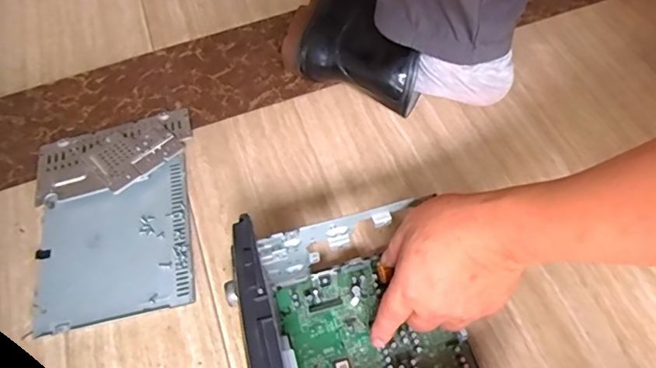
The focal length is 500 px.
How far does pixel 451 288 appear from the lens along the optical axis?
0.356 meters

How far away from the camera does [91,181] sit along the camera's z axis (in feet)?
1.827

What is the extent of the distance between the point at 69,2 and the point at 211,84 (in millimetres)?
286

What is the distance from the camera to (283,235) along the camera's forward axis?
0.397 metres

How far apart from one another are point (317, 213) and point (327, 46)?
19.2 cm

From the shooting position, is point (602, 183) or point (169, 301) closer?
point (602, 183)

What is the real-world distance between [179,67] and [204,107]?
83 mm

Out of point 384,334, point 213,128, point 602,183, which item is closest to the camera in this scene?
point 602,183

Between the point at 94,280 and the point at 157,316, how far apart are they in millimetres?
79

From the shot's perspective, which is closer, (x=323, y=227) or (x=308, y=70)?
(x=323, y=227)

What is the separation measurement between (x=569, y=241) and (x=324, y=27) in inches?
15.24

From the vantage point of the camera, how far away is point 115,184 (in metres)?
0.546

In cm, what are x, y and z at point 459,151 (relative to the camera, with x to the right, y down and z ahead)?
(14.6, -3.7, 55.7)

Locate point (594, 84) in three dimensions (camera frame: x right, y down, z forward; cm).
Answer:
(31.4, -11.8, 59.3)

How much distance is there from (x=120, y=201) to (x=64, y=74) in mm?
235

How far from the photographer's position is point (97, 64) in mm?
672

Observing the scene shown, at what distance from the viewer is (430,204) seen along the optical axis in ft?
1.220

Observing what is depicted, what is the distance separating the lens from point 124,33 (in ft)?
2.274

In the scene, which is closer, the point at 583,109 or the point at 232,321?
the point at 232,321

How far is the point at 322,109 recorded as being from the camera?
1.981ft

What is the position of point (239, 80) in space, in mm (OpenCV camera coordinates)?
(-112, -131, 636)

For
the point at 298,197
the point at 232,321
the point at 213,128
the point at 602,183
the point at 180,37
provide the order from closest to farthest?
the point at 602,183, the point at 232,321, the point at 298,197, the point at 213,128, the point at 180,37

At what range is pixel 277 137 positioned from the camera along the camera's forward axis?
1.923 ft
